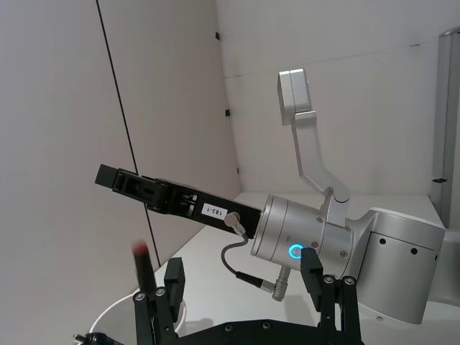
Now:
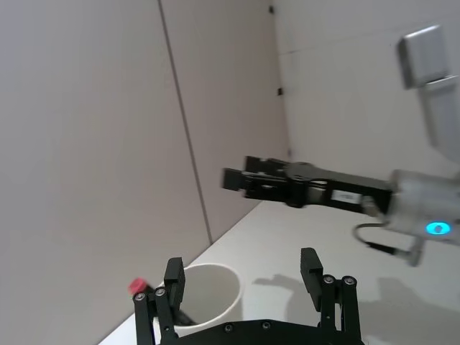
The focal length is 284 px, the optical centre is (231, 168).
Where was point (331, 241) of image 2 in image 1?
hidden
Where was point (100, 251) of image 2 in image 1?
[32, 284]
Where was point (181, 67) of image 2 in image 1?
[125, 89]
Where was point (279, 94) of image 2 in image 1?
[227, 115]
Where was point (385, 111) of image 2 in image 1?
[322, 132]
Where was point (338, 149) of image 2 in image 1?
[282, 167]
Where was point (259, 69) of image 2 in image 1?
[205, 91]
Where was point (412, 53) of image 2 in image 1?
moved
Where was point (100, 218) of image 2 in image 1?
[33, 248]
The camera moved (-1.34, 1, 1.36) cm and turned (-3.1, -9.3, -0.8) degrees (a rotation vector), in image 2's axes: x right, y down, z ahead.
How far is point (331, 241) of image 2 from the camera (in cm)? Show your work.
Same point in image 1: hidden, so can't triangulate
Depth by eye ≈ 51.7 cm
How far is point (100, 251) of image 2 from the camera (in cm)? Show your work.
Same point in image 1: (32, 284)
Lens distortion: small
Without the rotation = (32, 284) rotated by (3.1, 9.3, 0.8) degrees = (96, 255)
Parallax in x = 96 − 100 = -4 px, too small to triangulate
Depth by eye ≈ 37.3 cm
